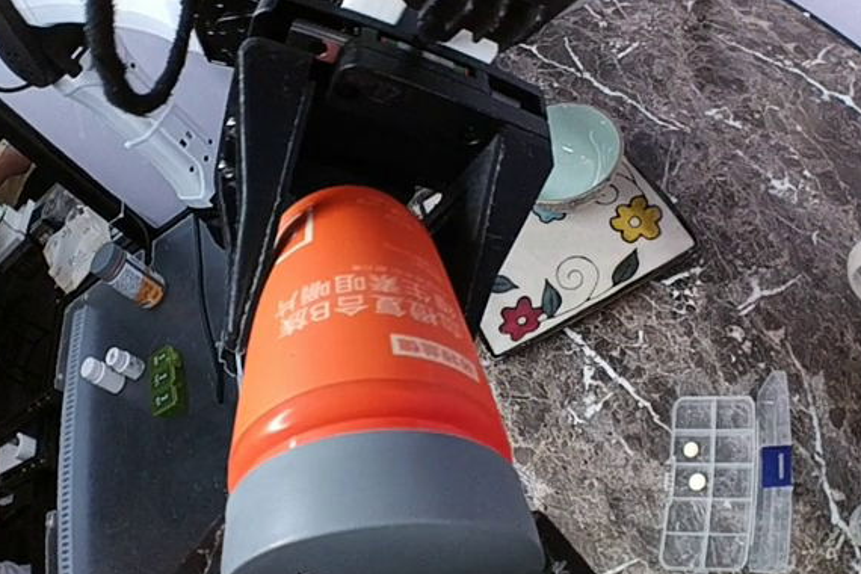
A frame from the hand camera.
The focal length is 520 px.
Prompt: Is pulling the floral tile seen at (571, 262) to the right in the photo a way to move it away from the orange bottle seen at (370, 449)?
Response: Yes

Prompt: If every pixel's x were replaced by width minus x, which side would the floral tile seen at (571, 262) land on, left or right?
Response: Left

